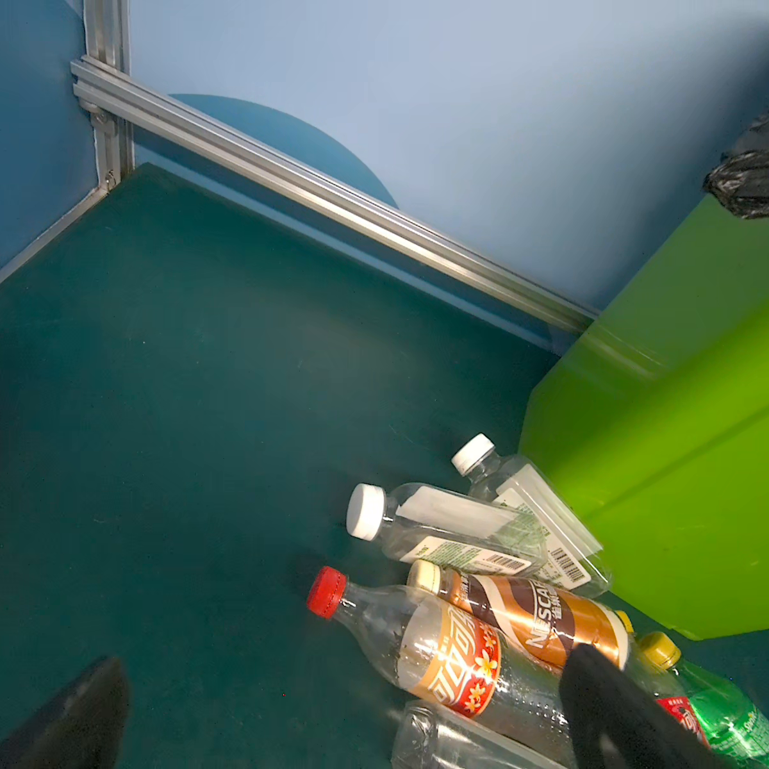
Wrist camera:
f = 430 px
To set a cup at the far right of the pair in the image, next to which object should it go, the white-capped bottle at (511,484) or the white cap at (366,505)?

the white-capped bottle

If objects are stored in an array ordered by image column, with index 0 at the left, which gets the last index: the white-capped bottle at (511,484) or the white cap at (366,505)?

the white-capped bottle

